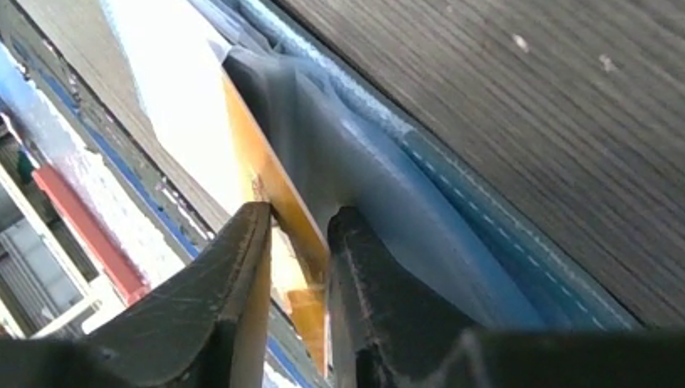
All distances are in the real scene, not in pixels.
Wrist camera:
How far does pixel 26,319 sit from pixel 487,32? Approximately 4152 mm.
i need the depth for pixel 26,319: The depth is 3820 mm.
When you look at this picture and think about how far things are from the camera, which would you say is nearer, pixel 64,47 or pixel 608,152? Pixel 608,152 sits closer.
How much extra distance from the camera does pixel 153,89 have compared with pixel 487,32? Around 104 mm, I think.
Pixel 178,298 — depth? The camera is 94 mm from pixel 178,298.
